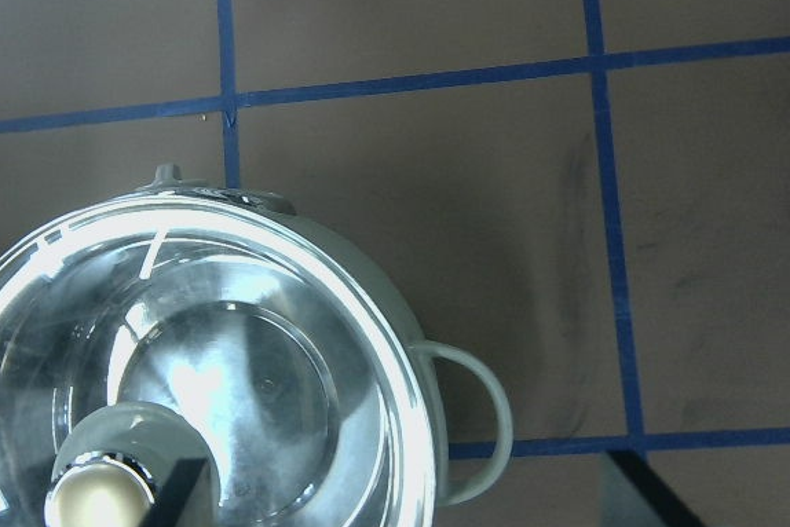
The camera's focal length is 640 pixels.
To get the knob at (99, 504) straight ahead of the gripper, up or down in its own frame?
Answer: down
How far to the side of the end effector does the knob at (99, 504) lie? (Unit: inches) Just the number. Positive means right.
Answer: -4.0
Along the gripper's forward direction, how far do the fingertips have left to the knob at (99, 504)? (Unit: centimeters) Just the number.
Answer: 5.9
